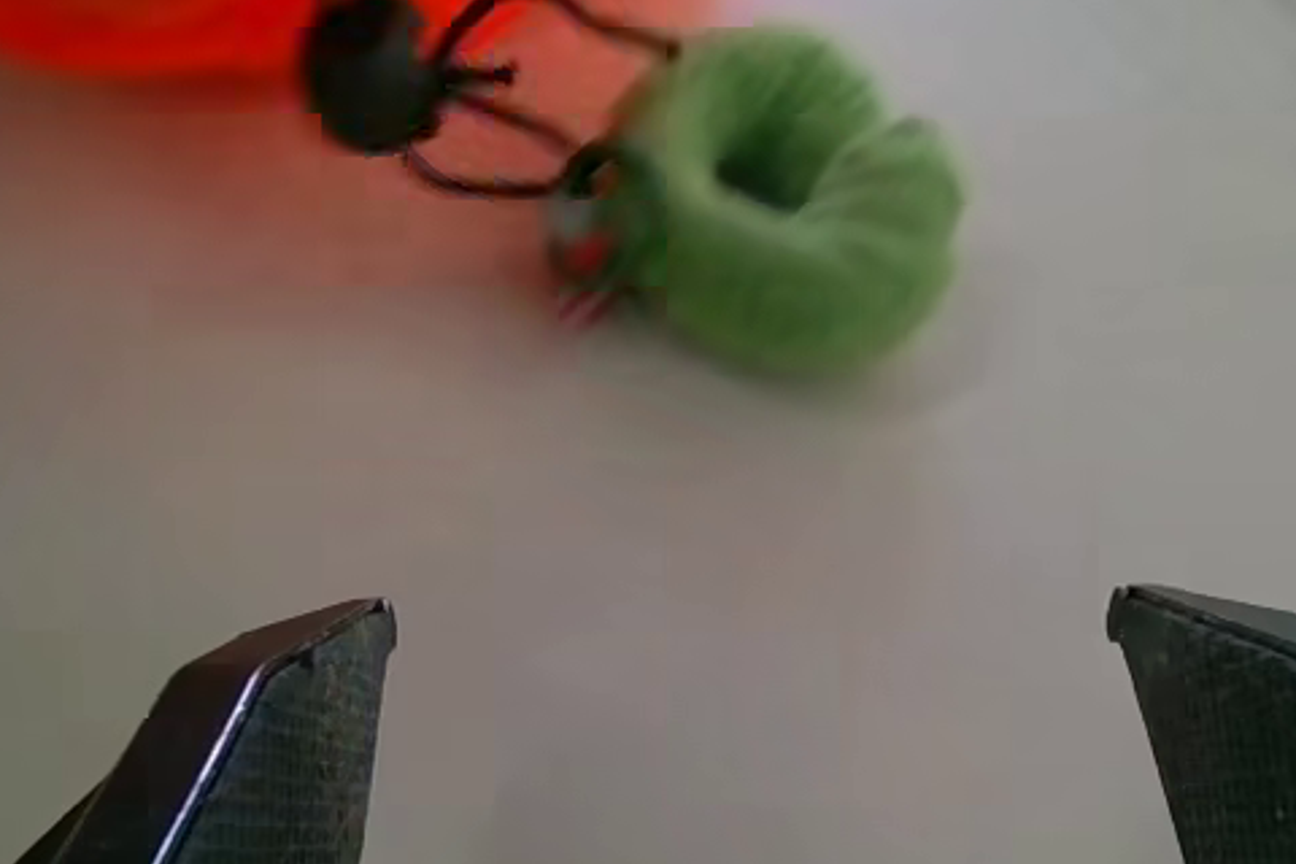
Judging by the image, how wide do you think the fuzzy green pom-pom is? Answer: 6.0 centimeters
Compute the depth of the fuzzy green pom-pom in camera coordinates. Answer: 17.0 centimeters
